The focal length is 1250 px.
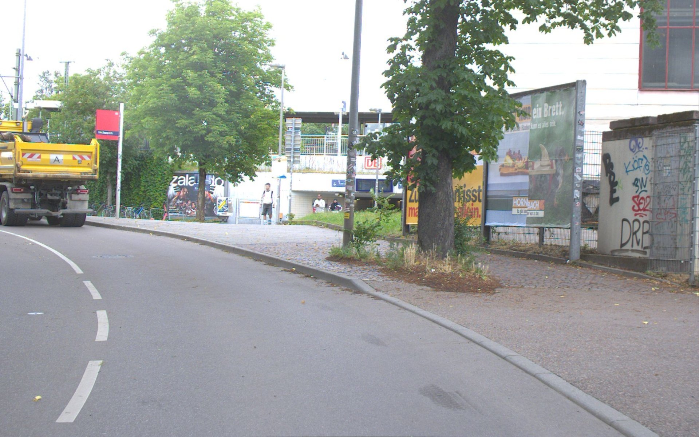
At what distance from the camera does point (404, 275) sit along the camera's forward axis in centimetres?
1924

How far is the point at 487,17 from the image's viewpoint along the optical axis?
63.5ft

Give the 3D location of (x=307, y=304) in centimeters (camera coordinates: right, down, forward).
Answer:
(-53, 118, 1641)

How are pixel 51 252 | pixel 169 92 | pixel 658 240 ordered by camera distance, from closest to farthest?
1. pixel 658 240
2. pixel 51 252
3. pixel 169 92

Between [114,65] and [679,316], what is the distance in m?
61.2

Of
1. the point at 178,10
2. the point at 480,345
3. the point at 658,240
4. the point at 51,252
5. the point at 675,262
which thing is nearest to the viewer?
the point at 480,345

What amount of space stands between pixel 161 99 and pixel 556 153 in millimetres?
31607

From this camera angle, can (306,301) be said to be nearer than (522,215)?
Yes

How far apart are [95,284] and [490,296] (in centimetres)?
632

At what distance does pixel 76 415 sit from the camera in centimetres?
864

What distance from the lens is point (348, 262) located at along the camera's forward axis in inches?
879

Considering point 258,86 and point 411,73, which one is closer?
point 411,73

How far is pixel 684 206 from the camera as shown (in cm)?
2006

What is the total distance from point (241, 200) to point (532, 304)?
178 feet

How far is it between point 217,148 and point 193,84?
2.97 m

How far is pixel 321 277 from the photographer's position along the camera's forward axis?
20595mm

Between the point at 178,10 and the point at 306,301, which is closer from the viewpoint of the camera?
the point at 306,301

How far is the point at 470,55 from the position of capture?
19.4m

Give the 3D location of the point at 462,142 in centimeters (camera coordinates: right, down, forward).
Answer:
(179, -111, 1936)

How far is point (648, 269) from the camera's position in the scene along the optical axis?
2049cm

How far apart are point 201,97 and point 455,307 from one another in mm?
39440

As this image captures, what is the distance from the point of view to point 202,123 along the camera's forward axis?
5354 cm

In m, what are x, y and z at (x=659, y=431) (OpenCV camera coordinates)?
(1.99, 1.37, 7.94)
